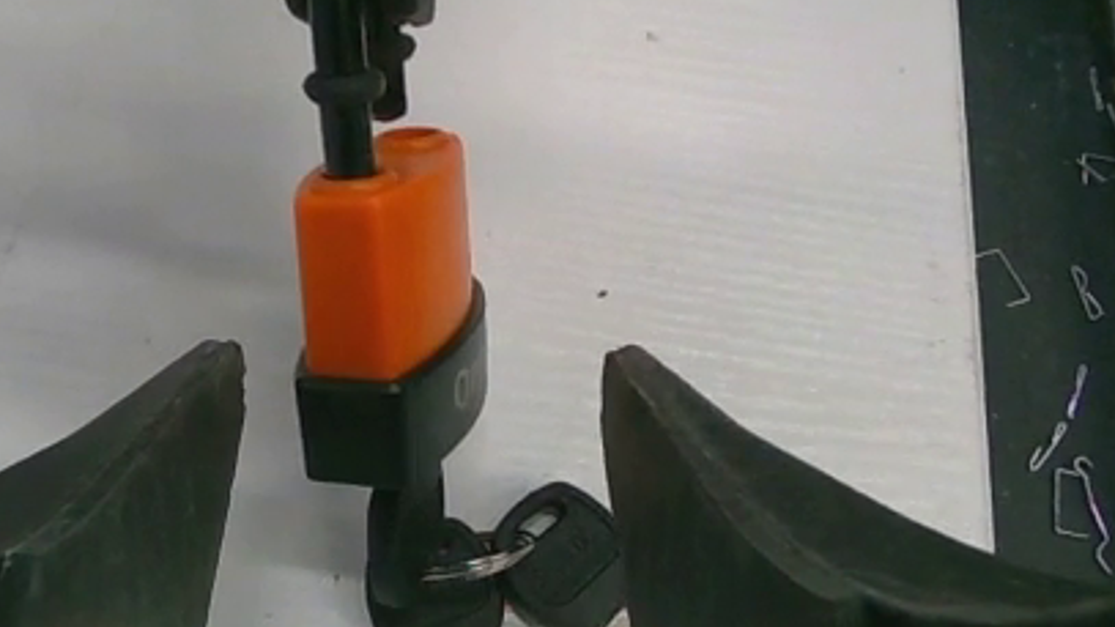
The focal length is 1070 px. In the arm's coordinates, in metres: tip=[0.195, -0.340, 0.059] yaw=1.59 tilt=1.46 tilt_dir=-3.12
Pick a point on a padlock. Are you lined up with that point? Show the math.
Padlock: at (384, 261)
Where the gripper would land, going straight down: (418, 367)
Gap right in the image ≈ -0.003 m
Gap up in the image ≈ 0.007 m
Image right, in the arm's axes = (cos(yaw), sin(yaw)) = (cos(1.59), sin(1.59)) = (-0.019, 1.000)
Image up, in the arm's axes = (-sin(yaw), cos(yaw)) = (-1.000, -0.019)
Move = gap right × image right + gap up × image up = -0.003 × (-0.019, 1.000) + 0.007 × (-1.000, -0.019) = (-0.007, -0.003) m
Goal = tip + move = (0.195, -0.340) + (-0.007, -0.003) = (0.188, -0.343) m
Distance to move = √((-0.007)² + (-0.003)²) = 0.008 m
Lined up (within 0.02 m)? 0.008 < 0.02, so yes
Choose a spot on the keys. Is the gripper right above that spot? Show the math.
Keys: at (480, 590)
Where the gripper would land, going straight down: (418, 367)
Gap right in the image ≈ 0.009 m
Gap up in the image ≈ -0.020 m
Image right, in the arm's axes = (cos(yaw), sin(yaw)) = (cos(1.59), sin(1.59)) = (-0.019, 1.000)
Image up, in the arm's axes = (-sin(yaw), cos(yaw)) = (-1.000, -0.019)
Move = gap right × image right + gap up × image up = 0.009 × (-0.019, 1.000) + (-0.020) × (-1.000, -0.019) = (0.020, 0.009) m
Goal = tip + move = (0.195, -0.340) + (0.020, 0.009) = (0.215, -0.331) m
Distance to move = √(0.020² + 0.009²) = 0.022 m
Lined up (within 0.02 m)? 0.022 ≥ 0.02, so no
